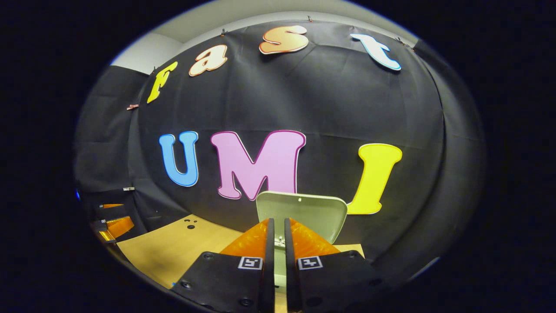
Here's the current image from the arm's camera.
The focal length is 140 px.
The picture puts point <306, 204> at a depth of 9.7 inches.
The estimated depth of the raised lid at <304, 213> from the camera is 10.1 inches.
As the crow flies, point <378, 200> to point <183, 231> is 37.4 inches.
Point <183, 231> has a depth from the camera of 21.7 inches.
Given point <237, 104> and point <179, 188>, the farther one from the lens is point <179, 188>.
